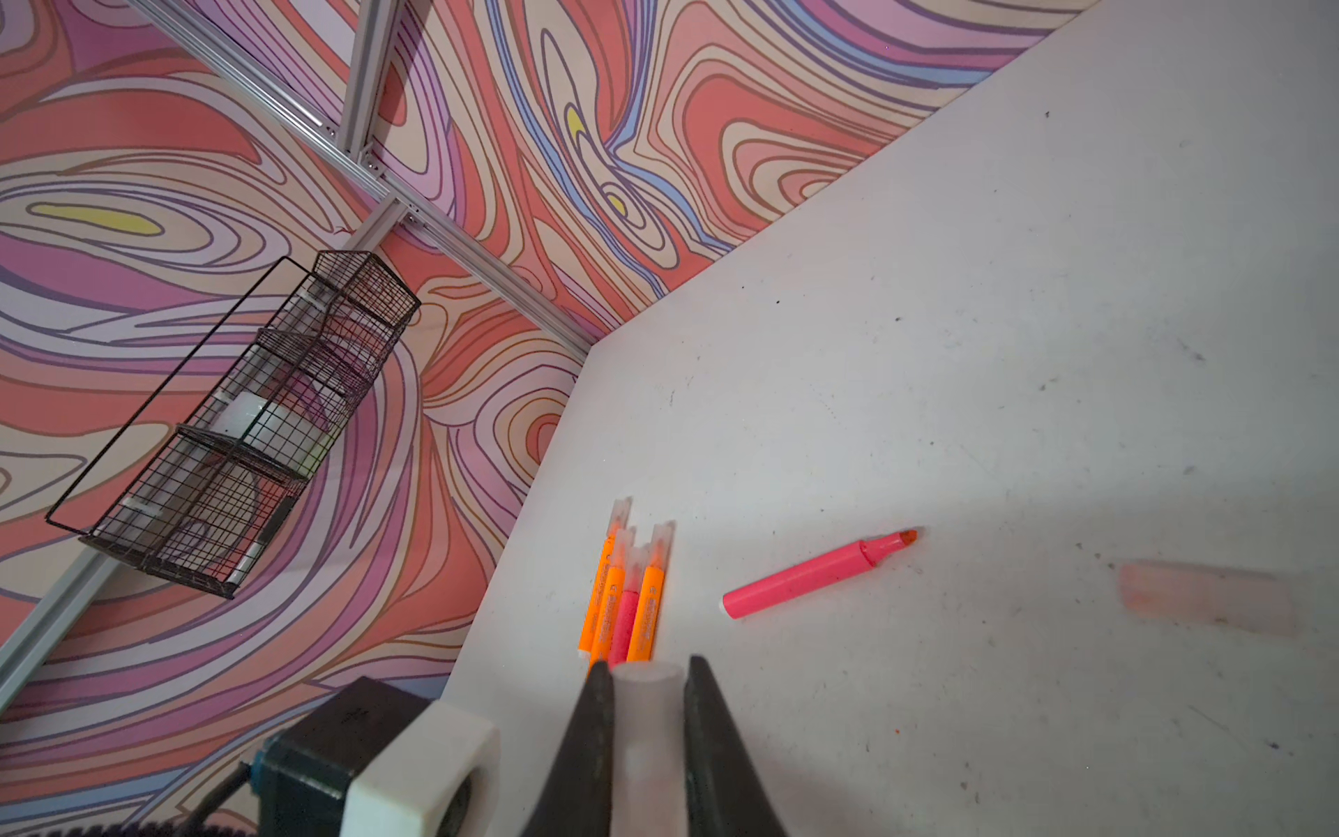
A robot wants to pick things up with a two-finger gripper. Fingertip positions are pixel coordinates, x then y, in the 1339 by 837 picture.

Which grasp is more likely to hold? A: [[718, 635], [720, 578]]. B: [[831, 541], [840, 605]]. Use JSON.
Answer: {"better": "B", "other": "slips"}

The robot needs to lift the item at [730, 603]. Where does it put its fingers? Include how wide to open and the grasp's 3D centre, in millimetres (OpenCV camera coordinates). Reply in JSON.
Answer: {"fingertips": [[807, 551], [817, 613]], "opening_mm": 35, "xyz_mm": [97, 88, 267]}

